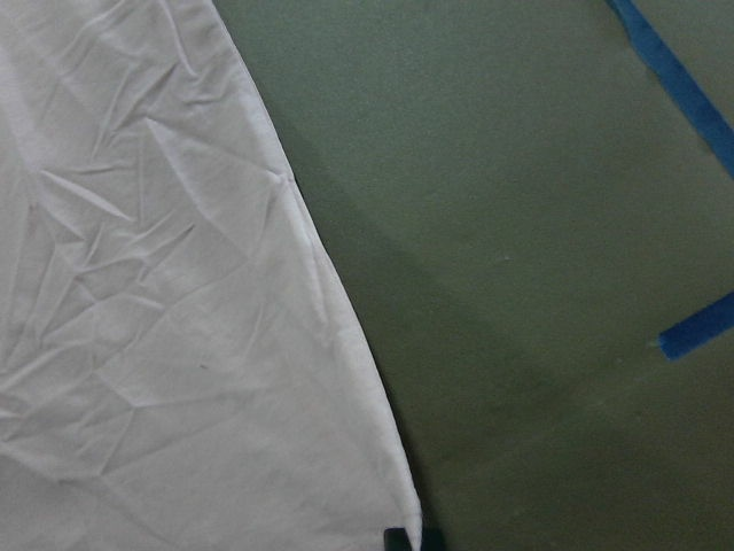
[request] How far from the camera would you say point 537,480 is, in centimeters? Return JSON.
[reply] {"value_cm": 18.9}
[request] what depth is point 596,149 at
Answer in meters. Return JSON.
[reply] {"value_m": 0.199}
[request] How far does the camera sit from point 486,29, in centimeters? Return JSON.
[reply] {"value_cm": 21.2}
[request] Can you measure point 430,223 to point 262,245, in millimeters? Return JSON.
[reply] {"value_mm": 69}
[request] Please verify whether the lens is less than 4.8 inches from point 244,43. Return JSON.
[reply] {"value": false}
